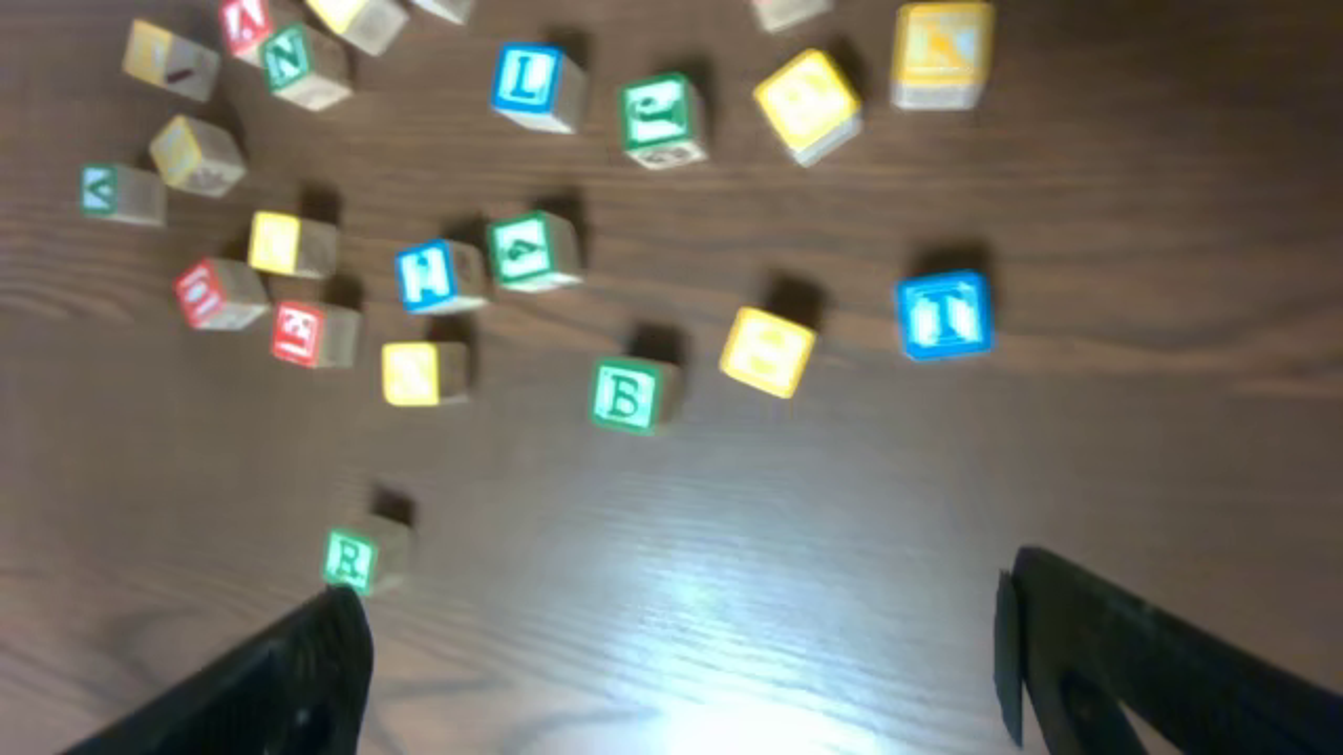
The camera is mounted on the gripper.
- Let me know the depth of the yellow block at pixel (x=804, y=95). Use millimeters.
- ~273 millimeters.
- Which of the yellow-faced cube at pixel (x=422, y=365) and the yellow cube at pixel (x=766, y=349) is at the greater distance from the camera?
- The yellow-faced cube.
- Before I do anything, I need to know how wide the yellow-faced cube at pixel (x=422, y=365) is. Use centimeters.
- ~4 centimeters.
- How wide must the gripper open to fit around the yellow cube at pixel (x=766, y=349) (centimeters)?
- ~3 centimeters.
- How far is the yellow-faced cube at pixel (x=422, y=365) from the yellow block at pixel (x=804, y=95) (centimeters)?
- ~21 centimeters.
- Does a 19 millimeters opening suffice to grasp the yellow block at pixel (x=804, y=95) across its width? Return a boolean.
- False
